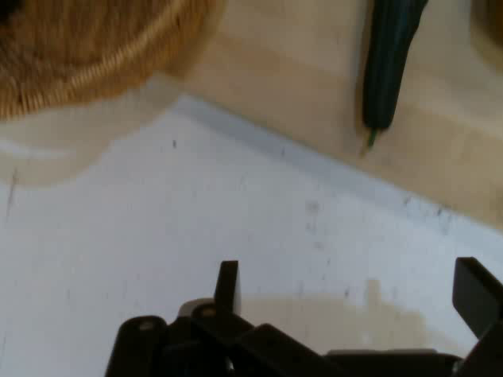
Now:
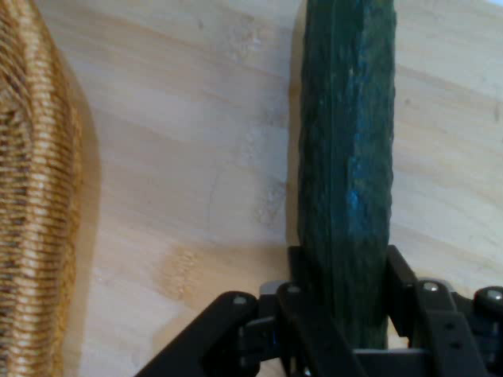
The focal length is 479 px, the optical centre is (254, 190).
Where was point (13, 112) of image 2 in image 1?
out of view
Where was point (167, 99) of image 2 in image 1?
out of view
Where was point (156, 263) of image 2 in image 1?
out of view
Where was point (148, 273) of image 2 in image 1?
out of view
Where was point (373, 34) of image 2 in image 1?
out of view
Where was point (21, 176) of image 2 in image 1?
out of view
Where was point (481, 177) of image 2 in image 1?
out of view
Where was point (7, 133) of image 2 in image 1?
out of view
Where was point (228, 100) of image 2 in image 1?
out of view
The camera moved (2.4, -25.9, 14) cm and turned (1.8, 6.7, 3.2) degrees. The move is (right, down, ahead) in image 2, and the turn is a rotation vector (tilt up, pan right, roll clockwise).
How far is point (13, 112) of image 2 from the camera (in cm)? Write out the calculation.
Match in image 1: out of view, so can't triangulate
Estimated depth ≈ 24.2 cm
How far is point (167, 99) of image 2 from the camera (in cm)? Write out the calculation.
Match in image 1: out of view, so can't triangulate
Estimated depth ≈ 24.4 cm
